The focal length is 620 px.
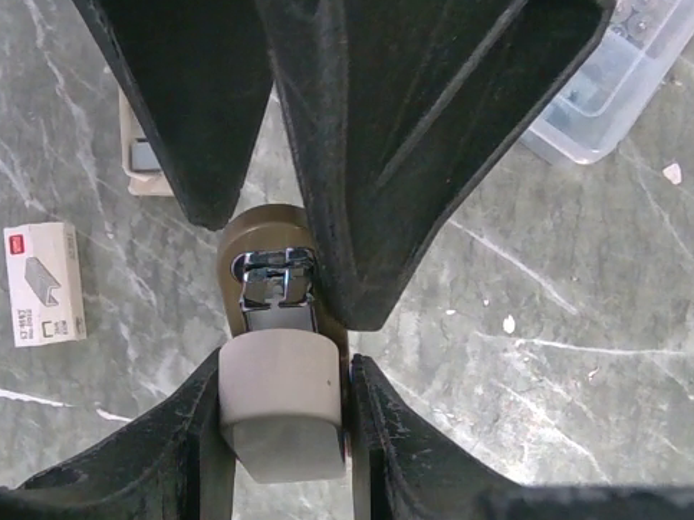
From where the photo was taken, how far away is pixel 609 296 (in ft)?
0.987

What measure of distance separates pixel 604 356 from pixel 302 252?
22.1 centimetres

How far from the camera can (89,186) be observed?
0.293 m

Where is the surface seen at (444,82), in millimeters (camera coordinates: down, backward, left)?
(-30, -109, -17)

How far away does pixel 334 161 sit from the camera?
0.340 feet

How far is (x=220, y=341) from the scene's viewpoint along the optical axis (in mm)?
293

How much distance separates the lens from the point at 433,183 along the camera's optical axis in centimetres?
12.6

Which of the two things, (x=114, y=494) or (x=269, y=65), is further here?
(x=269, y=65)

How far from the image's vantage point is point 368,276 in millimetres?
124

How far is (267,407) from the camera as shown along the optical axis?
0.108m

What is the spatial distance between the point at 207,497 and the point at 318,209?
0.172 ft

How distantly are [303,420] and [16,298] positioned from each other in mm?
214

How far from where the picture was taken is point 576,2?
113mm

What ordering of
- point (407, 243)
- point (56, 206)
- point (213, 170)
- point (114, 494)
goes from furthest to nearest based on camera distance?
point (56, 206)
point (213, 170)
point (407, 243)
point (114, 494)

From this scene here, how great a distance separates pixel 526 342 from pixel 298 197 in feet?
0.424

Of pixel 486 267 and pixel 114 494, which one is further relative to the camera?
pixel 486 267

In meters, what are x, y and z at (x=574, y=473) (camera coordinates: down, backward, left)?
(0.103, -0.297, -0.109)

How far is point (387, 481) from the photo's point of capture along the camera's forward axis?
76mm

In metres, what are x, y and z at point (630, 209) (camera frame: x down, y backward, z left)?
(-0.024, -0.303, -0.135)

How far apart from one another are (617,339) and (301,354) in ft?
0.765

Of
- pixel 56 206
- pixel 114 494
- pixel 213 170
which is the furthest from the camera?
pixel 56 206

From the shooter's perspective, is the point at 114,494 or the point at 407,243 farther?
the point at 407,243

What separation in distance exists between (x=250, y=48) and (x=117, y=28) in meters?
0.037
